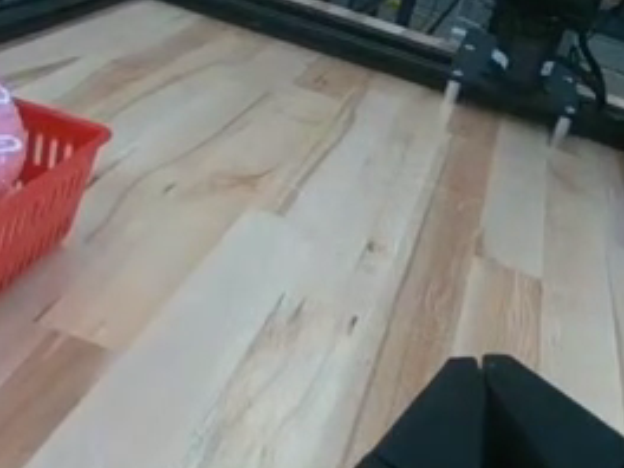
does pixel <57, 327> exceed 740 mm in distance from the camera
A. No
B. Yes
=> A. No
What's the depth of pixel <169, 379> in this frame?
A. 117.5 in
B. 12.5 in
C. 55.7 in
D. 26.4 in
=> B. 12.5 in
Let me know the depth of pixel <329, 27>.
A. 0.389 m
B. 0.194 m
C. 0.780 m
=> C. 0.780 m
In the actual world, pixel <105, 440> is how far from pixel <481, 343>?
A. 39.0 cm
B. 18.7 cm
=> B. 18.7 cm
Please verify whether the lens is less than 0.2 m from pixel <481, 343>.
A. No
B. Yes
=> A. No
